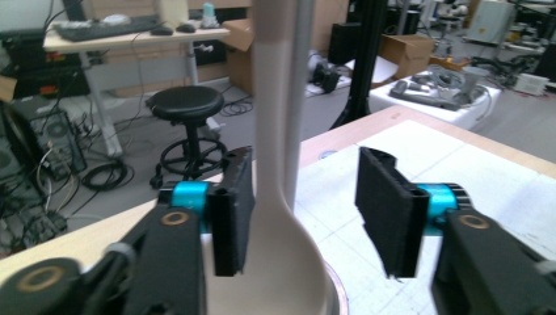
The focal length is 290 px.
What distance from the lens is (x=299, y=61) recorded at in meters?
0.152

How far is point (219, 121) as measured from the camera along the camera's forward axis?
2.065 m

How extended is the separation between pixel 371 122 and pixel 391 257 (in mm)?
612

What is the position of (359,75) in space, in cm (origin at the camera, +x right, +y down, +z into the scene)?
(42.3, -42.5, 147.3)

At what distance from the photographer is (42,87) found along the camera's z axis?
7.275 feet

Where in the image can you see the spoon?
(282, 251)

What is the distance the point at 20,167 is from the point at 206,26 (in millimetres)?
1086

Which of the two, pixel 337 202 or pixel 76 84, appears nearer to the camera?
pixel 337 202

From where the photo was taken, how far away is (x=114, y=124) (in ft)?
6.459

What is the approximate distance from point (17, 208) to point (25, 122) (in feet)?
1.246

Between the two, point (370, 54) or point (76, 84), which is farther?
point (76, 84)

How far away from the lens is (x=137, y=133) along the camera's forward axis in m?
1.884

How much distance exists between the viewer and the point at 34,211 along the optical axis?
48.30 inches

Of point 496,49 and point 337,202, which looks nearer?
point 337,202

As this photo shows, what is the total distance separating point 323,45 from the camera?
3.260 m

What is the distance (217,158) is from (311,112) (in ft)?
3.317

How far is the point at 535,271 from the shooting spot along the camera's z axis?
0.052 metres

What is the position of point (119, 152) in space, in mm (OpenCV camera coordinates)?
(-880, -26, 1575)
